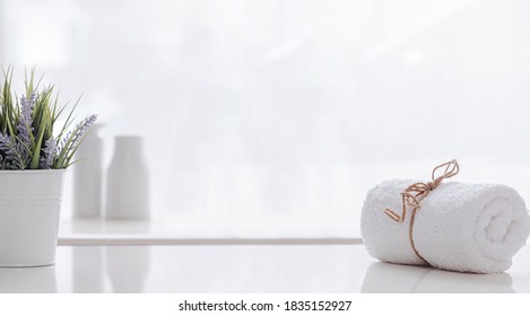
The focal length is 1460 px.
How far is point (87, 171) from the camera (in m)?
2.167
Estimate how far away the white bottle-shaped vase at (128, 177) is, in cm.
215.9
